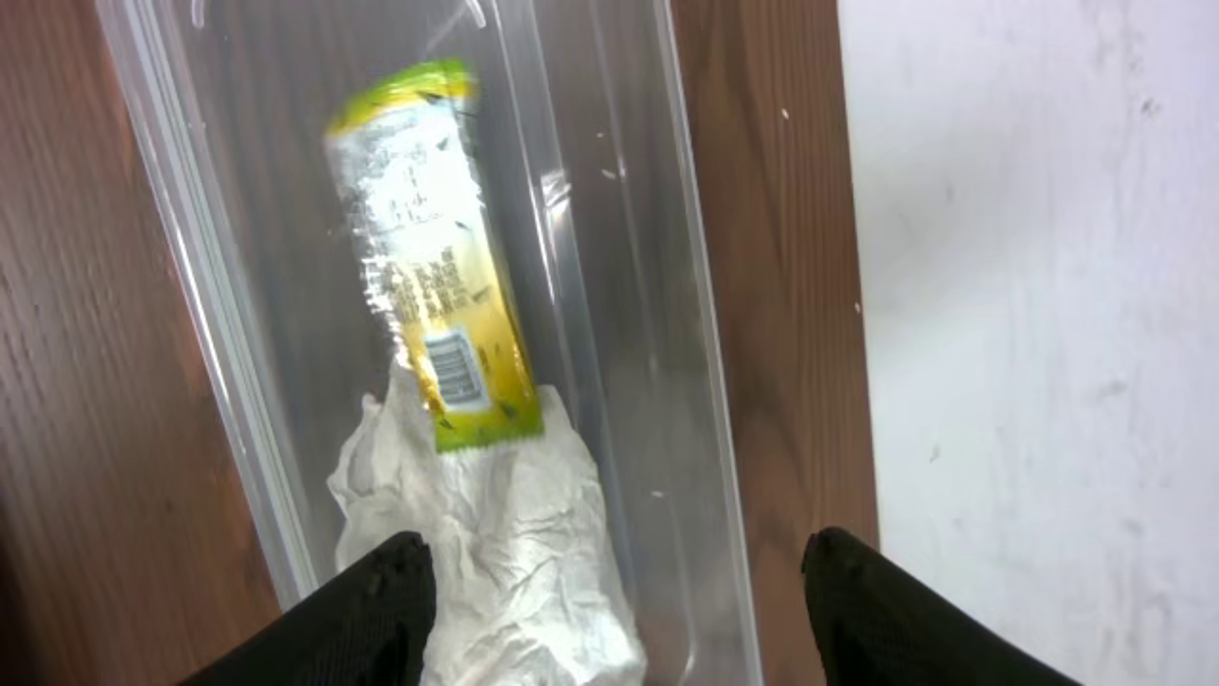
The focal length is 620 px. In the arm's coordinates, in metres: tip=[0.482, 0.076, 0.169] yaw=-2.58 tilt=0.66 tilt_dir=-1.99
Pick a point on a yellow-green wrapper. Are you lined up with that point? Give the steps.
Yellow-green wrapper: at (429, 258)
Spot straight below the gripper: (384, 397)
Offset right in the image ≈ 0.011 m
Offset up in the image ≈ 0.050 m
Image right, in the arm's axes = (cos(yaw), sin(yaw)) = (cos(-2.58), sin(-2.58)) = (-0.846, -0.533)
Image up, in the arm's axes = (-sin(yaw), cos(yaw)) = (0.533, -0.846)
Move = offset right * image right + offset up * image up = 0.011 * (-0.846, -0.533) + 0.050 * (0.533, -0.846) = (0.017, -0.048) m
Goal = tip + move = (0.482, 0.076) + (0.017, -0.048) = (0.499, 0.028) m
Distance to move = sqrt(0.017^2 + (-0.048)^2) = 0.051 m
Lined up (within 0.02 m)? 0.051 >= 0.02, so no
